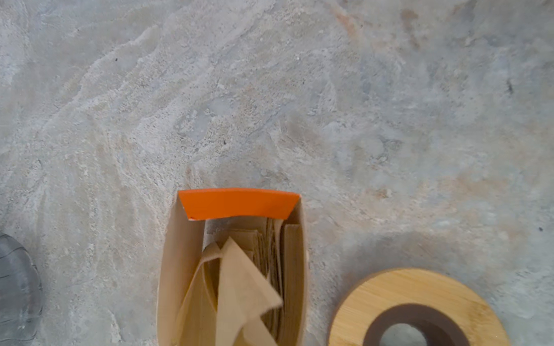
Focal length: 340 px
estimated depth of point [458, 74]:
27.3 centimetres
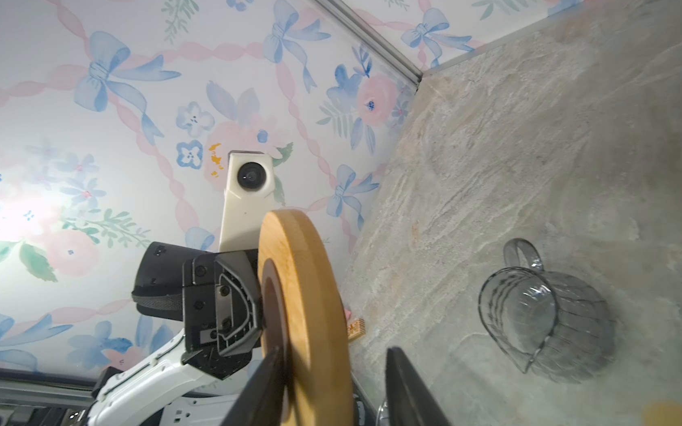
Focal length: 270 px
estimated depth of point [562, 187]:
37.2 centimetres
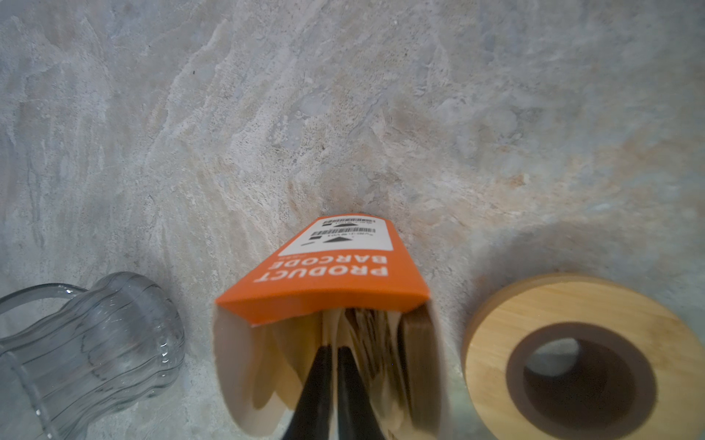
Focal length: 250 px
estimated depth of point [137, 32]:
20.6 centimetres
